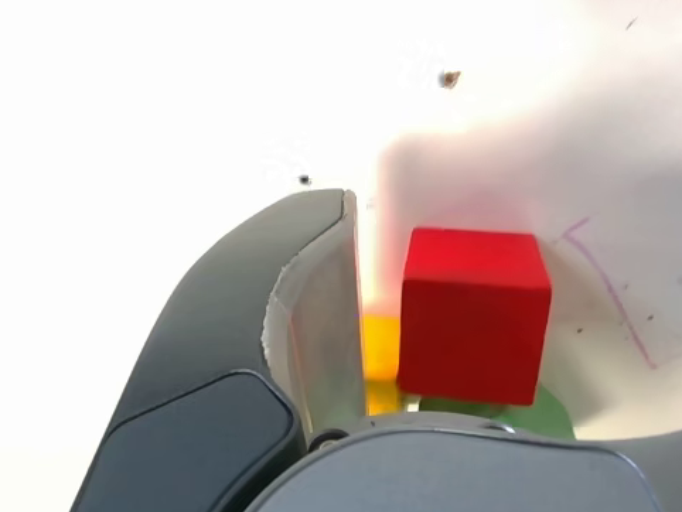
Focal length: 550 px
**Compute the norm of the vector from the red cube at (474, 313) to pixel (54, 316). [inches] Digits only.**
7.2

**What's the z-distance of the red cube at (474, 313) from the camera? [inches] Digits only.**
6.0

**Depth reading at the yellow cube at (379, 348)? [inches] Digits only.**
7.7

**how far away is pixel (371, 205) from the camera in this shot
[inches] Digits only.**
7.4

